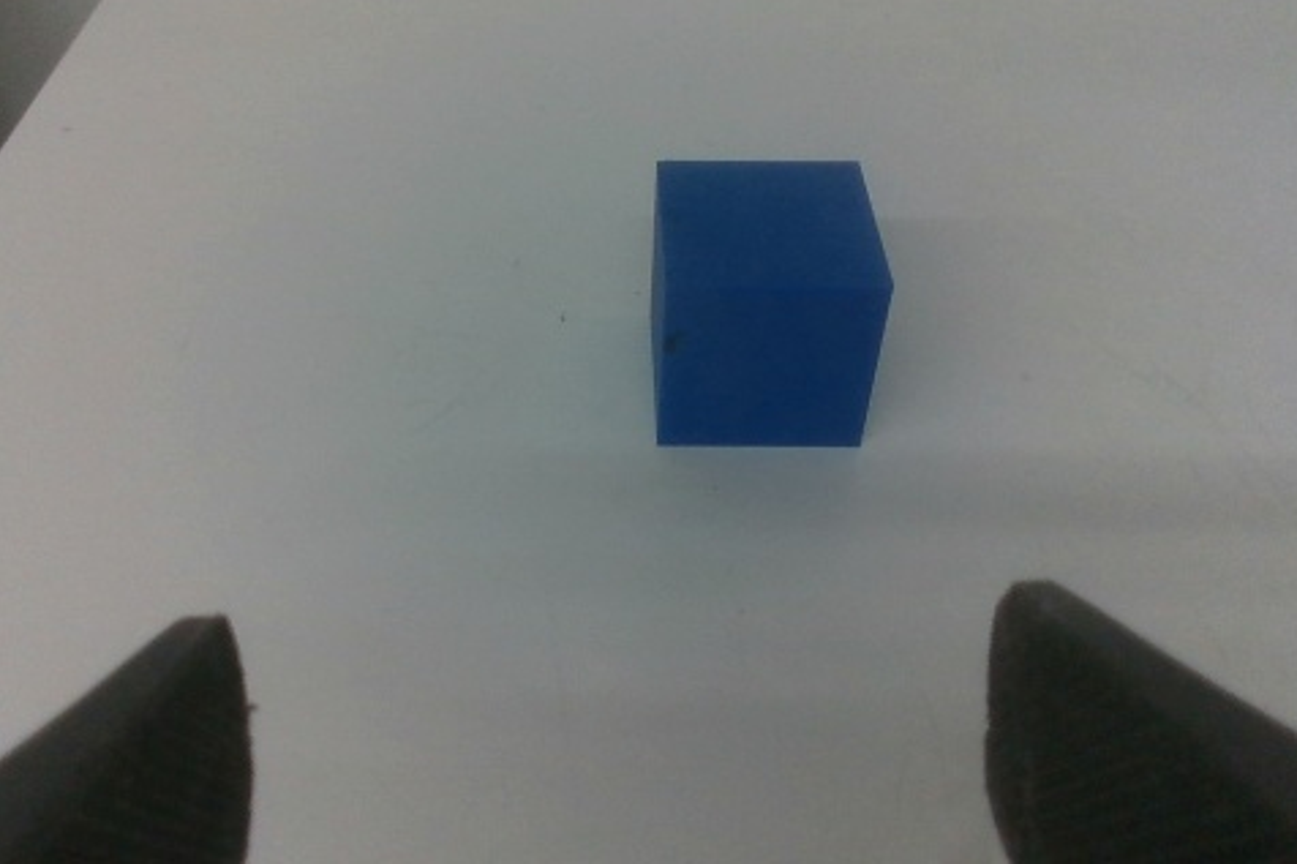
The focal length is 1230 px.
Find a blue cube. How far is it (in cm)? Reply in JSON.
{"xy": [769, 301], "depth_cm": 25.7}
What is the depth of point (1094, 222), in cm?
35.2
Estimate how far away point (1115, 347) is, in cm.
31.3
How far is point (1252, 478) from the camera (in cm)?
27.8
